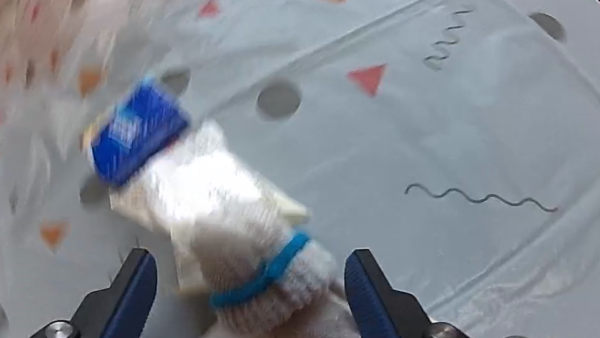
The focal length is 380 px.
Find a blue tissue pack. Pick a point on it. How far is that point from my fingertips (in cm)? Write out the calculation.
Where the fingertips would meet: pixel (252, 257), depth ≈ 12.9 cm
Blue tissue pack: pixel (149, 120), depth ≈ 25.4 cm
Forward = object depth − fingertip depth = 25.4 − 12.9 = 12.5 cm
Right of the fingertips ≈ -6.9 cm
Down from the fingertips ≈ -5.8 cm
Straight-line distance = √(forward² + right² + down²) = √(12.5² + (-6.9)² + (-5.8)²) = 15.4 cm
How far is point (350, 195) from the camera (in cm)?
20.8
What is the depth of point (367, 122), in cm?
22.6
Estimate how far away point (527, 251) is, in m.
0.154
